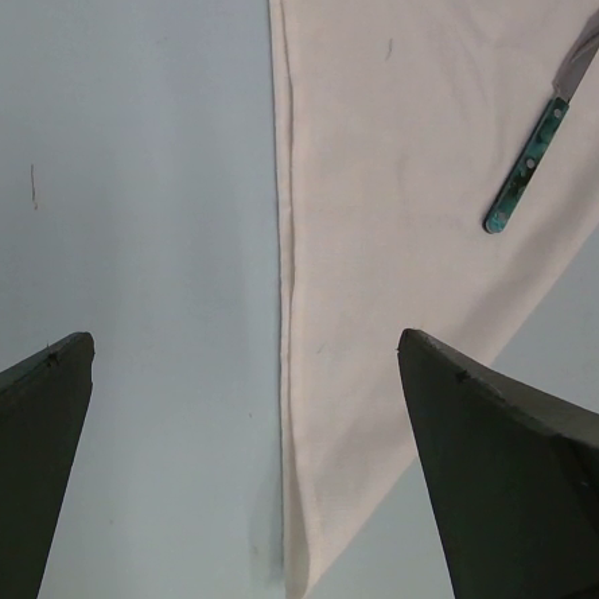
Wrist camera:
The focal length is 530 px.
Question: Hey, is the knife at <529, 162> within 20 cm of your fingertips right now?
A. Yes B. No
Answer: B

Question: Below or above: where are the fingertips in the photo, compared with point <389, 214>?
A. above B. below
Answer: B

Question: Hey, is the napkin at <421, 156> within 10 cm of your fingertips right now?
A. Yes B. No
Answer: B

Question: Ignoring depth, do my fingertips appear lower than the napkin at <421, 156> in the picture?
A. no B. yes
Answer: B

